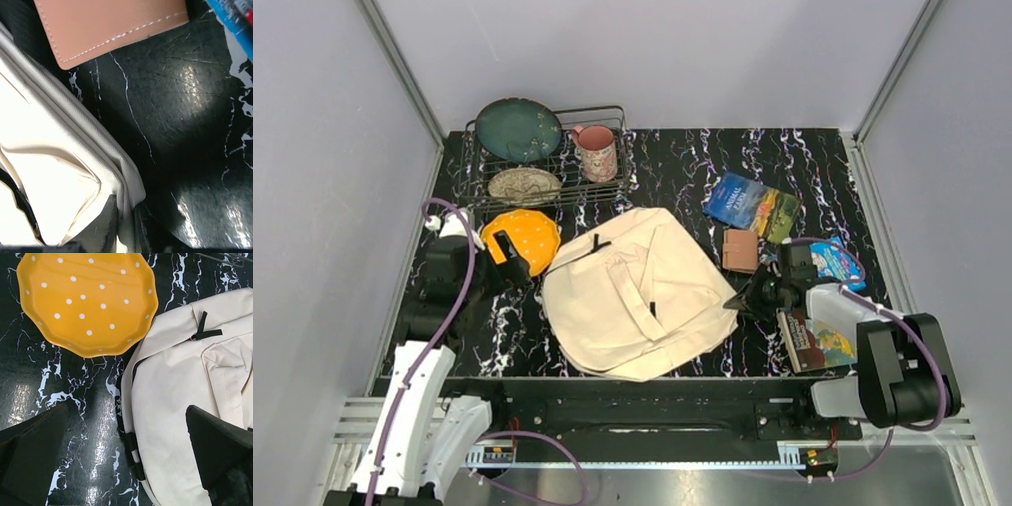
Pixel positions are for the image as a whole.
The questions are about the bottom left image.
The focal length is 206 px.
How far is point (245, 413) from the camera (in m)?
0.362
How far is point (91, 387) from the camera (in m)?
0.307
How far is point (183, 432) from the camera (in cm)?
32.0
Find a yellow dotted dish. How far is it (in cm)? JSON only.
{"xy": [88, 300], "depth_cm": 30.2}
